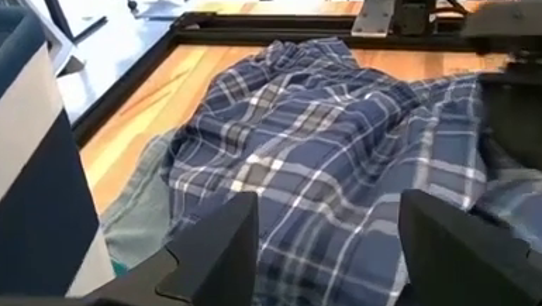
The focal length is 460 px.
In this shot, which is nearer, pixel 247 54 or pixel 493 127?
pixel 493 127

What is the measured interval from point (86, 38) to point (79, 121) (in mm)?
2836

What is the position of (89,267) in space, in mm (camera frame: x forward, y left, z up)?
(206, 81, -51)

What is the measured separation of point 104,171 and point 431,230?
1.576ft

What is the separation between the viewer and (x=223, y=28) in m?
0.749

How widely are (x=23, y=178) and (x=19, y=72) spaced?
3.6cm

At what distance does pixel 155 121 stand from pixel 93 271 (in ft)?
1.265

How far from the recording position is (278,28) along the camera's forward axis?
72.7 cm

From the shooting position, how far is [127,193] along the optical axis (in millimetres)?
460

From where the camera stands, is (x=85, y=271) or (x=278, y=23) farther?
(x=278, y=23)

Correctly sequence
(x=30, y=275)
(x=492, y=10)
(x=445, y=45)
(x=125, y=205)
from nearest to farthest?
(x=30, y=275) → (x=492, y=10) → (x=125, y=205) → (x=445, y=45)

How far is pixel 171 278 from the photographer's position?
0.065 metres

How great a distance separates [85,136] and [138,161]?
0.120 m

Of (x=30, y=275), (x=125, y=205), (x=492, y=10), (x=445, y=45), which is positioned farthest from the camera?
(x=445, y=45)

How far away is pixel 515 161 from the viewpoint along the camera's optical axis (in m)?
0.264

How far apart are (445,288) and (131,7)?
3647mm

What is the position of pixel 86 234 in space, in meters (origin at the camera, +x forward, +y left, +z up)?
(0.201, 0.081, -0.036)

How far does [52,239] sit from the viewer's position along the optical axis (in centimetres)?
17.5

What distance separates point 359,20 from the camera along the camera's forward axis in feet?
2.220

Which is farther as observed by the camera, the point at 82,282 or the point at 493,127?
the point at 493,127

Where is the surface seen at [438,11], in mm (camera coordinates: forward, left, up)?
(667, -250, 210)

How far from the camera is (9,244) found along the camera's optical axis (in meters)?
0.152

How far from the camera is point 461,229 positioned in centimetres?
7.9
